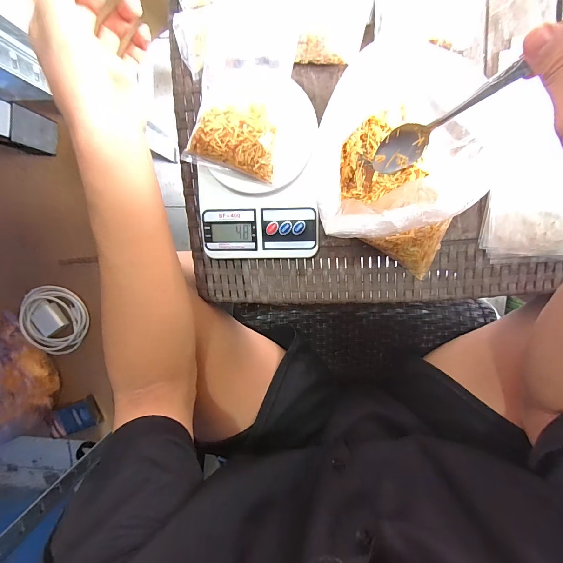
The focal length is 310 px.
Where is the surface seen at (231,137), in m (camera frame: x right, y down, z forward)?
(-0.044, -0.129, 0.281)

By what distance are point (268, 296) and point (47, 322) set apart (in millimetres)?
421

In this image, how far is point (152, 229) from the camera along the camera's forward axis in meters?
0.268

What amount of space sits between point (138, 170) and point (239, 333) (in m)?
0.234

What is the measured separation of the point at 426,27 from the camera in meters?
0.296

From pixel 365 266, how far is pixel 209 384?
226mm

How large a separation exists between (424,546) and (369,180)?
11.93 inches

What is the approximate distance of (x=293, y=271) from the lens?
360mm

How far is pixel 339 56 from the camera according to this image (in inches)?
11.91

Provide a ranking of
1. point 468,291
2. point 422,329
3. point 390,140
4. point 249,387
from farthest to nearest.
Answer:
point 422,329, point 249,387, point 468,291, point 390,140

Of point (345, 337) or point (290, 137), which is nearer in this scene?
point (290, 137)

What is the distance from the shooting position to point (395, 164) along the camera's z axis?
12.41 inches

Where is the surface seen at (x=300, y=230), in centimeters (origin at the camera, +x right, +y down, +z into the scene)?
(2.1, -5.5, 33.3)

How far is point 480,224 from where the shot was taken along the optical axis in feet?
1.069

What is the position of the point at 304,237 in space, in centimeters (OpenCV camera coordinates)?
(2.5, -4.7, 33.4)

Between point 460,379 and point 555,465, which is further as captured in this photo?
point 460,379

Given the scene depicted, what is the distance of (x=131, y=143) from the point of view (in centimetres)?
24.1

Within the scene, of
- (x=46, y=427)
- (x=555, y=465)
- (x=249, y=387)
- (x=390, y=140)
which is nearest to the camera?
(x=555, y=465)

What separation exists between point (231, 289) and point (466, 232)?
269 millimetres

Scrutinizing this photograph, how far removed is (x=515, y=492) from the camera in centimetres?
23.7

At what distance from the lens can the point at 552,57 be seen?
183 millimetres

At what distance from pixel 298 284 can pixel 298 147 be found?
0.147 metres

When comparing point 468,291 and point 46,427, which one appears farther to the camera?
point 46,427
